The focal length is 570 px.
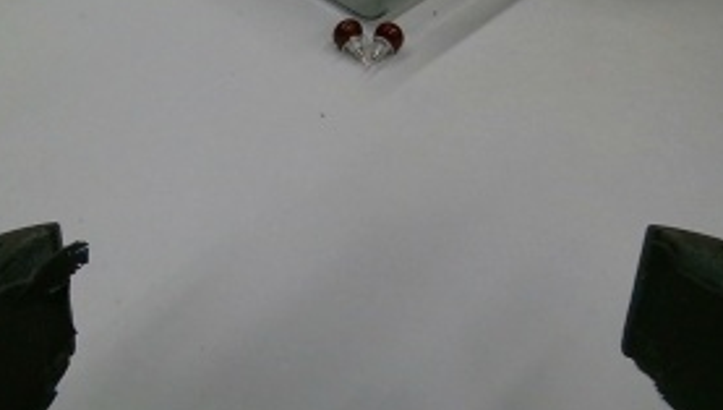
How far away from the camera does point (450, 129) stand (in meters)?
0.199

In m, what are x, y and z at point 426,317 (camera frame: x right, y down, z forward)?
(0.018, 0.031, 0.158)

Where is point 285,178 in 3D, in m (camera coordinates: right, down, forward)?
(-0.025, -0.008, 0.185)

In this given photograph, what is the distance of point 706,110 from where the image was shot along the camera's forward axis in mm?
205

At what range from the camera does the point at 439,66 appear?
21.7cm

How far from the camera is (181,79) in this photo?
212mm

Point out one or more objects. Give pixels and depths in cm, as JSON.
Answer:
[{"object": "studs", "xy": [392, 35], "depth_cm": 21.4}]

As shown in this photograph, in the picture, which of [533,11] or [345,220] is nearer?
[345,220]

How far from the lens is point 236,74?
214 millimetres

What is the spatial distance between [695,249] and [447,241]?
93 millimetres

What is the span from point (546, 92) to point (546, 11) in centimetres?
4.6

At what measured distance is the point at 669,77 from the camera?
21.5 centimetres

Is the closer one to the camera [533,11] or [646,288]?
[646,288]

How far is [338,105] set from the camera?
205 mm

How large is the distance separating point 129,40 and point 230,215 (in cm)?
10.1

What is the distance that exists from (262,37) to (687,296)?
186 millimetres

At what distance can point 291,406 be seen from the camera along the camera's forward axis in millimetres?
142

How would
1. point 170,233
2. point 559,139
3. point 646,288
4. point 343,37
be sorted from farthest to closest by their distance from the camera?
point 343,37, point 559,139, point 170,233, point 646,288
